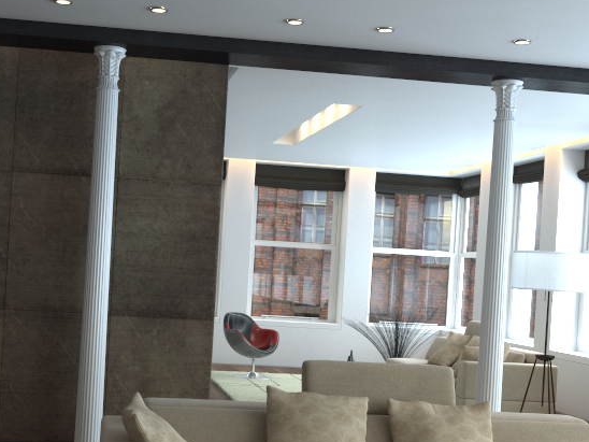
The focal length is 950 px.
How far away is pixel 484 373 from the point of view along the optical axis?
718cm

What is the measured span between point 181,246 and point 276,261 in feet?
24.4

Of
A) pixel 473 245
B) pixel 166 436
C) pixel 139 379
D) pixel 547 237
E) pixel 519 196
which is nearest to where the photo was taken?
pixel 166 436

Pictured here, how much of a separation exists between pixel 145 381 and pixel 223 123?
2.00 meters

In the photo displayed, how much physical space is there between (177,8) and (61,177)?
1.63 meters

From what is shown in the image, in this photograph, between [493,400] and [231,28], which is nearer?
[231,28]

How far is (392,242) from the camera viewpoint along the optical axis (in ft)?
48.7

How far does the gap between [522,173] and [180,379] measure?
23.9 feet

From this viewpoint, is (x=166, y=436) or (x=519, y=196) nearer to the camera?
(x=166, y=436)

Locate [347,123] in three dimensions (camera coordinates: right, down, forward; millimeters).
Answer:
(549, -1023, 10215)

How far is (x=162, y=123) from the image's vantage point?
7029mm

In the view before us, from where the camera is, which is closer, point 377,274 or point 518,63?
point 518,63

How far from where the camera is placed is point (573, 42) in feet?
21.5

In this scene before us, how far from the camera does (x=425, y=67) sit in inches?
277

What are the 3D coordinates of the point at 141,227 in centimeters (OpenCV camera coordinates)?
(-113, 5, 696)

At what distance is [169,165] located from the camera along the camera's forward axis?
7025 millimetres

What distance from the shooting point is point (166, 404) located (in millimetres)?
4670

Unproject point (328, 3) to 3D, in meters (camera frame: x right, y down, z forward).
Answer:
(0.19, -1.29, 5.82)

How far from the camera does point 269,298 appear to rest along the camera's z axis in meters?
14.4

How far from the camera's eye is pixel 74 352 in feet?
22.4

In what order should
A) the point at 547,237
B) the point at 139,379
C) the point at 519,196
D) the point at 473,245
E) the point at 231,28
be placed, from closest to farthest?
the point at 231,28 < the point at 139,379 < the point at 547,237 < the point at 519,196 < the point at 473,245

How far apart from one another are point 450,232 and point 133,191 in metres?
8.85

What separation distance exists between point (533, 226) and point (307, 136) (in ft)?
11.2
